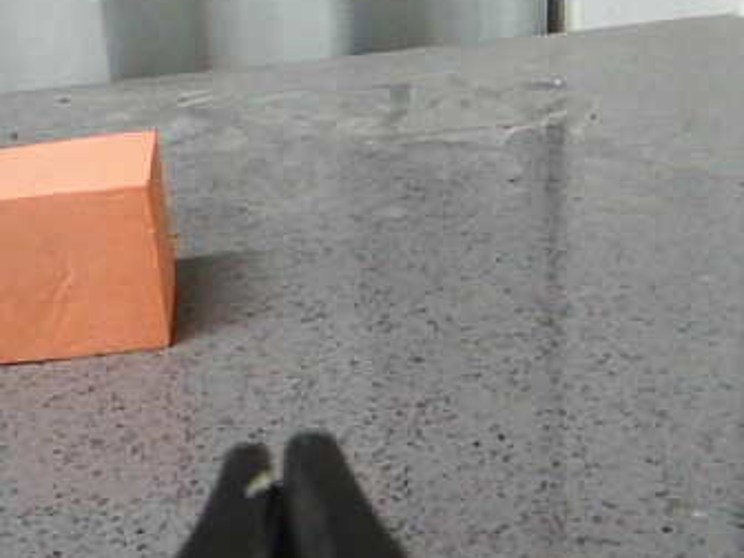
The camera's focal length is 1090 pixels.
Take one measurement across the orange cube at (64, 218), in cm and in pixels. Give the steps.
Physical size: about 7.7 cm
Edge pixels: (55, 143), (82, 354)
Size in the image = sqrt((82 - 55)^2 + (354 - 143)^2) = 213 px
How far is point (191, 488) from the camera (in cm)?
29.2
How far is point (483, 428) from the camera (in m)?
0.307
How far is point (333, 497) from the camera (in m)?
0.098
